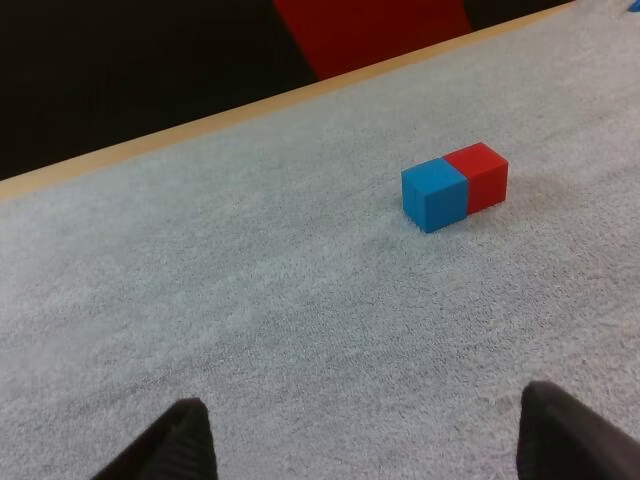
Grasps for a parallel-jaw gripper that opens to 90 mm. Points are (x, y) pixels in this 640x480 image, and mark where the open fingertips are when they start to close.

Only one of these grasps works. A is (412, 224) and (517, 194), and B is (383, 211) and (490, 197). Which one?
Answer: A

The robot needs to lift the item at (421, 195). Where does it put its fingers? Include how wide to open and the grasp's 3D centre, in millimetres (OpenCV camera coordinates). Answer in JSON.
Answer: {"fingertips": [[399, 207], [510, 189]], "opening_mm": 90, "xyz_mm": [98, -42, 491]}

